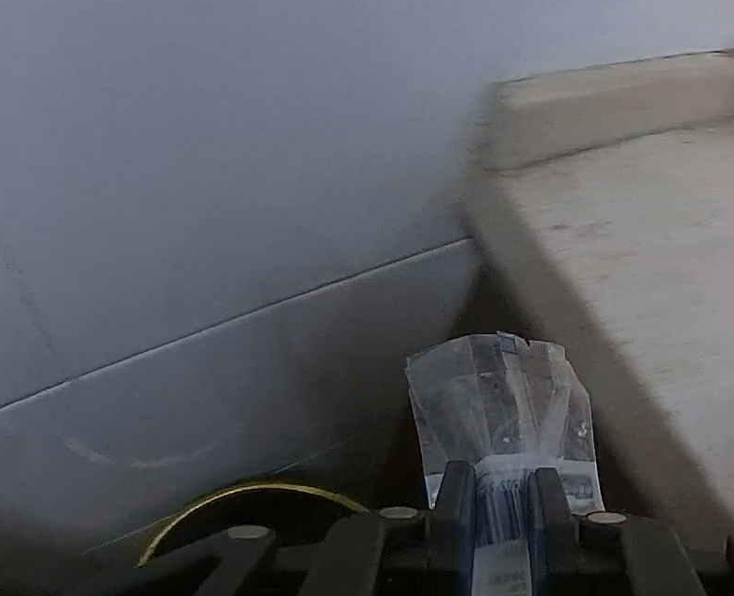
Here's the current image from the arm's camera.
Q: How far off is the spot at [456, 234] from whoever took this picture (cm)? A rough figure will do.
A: ~36 cm
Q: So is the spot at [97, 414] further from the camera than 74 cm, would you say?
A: no
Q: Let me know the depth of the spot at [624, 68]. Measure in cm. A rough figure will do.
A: ~29 cm
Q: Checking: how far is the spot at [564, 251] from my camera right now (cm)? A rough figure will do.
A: ~28 cm
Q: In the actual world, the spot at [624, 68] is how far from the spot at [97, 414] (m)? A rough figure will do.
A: ~0.31 m
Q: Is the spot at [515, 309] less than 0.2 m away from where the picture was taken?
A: no
